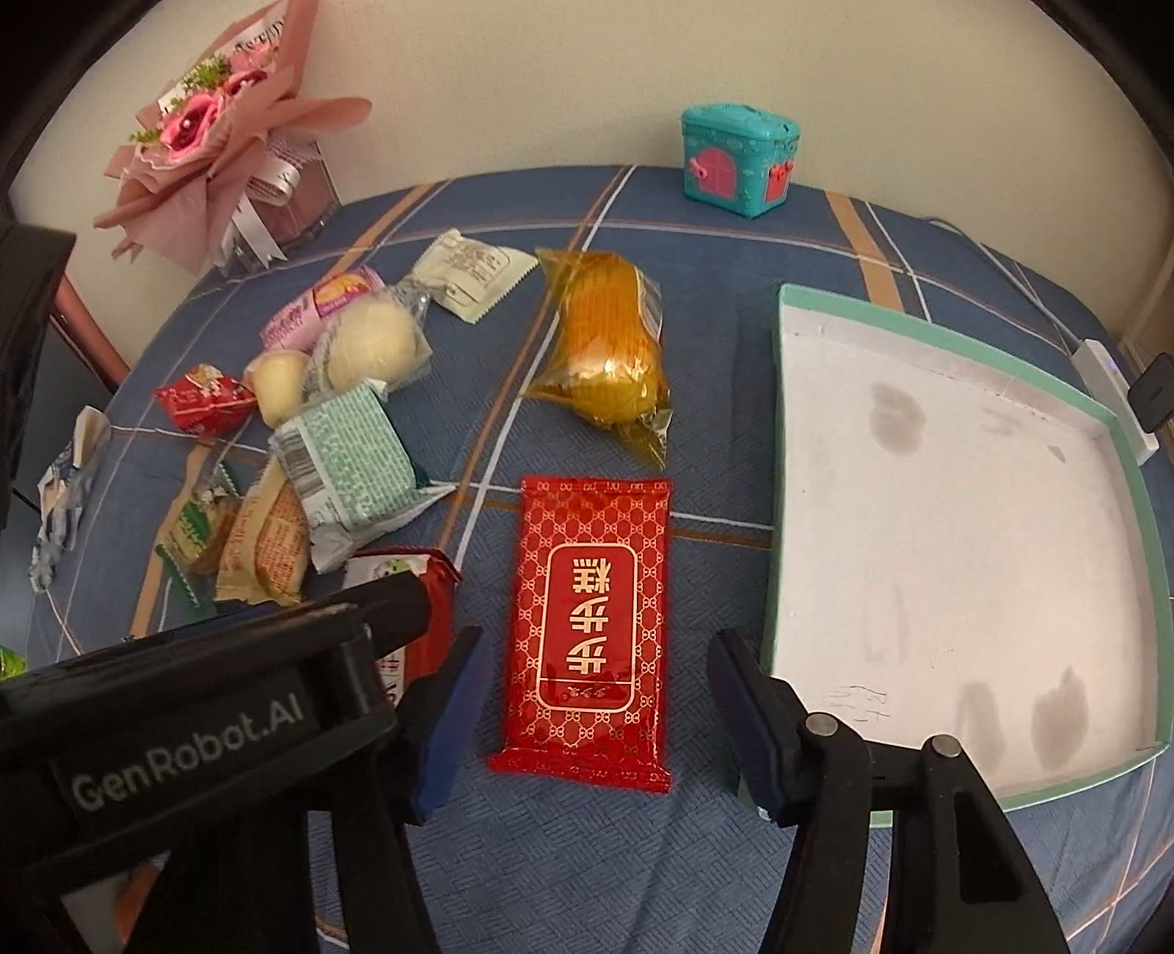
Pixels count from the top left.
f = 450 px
Give me the signed offset of the red packet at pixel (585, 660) from the camera along each of the axes x right, y down, z forward, in cm.
=> (-0.4, 4.8, 14.6)
